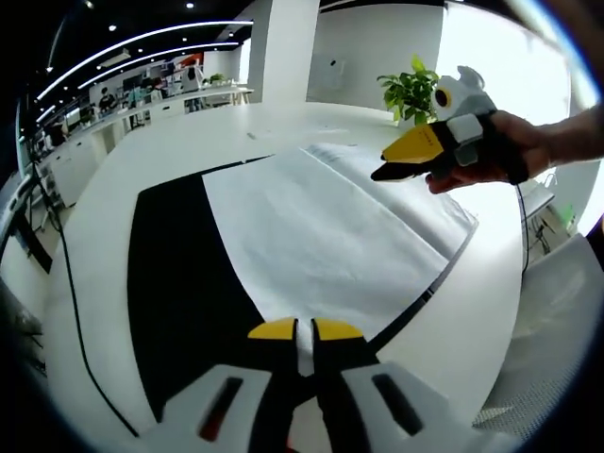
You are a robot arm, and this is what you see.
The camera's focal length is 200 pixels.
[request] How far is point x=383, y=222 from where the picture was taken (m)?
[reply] 0.214m or so.
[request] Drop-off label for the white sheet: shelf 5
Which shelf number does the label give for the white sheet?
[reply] The label gives shelf 5 for the white sheet.
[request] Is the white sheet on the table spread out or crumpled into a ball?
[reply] Spread out
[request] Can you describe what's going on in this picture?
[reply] A wide-angle view from a gripper shows a white table with a white sheet lying over a black one, while a hand on the right holds a yellow, grey and black device in a bright room with more tables behind.
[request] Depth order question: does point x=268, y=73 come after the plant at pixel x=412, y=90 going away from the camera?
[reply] Yep
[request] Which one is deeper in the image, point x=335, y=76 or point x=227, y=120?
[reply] Point x=335, y=76 is the more distant one.
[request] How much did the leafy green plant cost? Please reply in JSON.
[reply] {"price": null, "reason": "The photo can't show what the plant cost."}
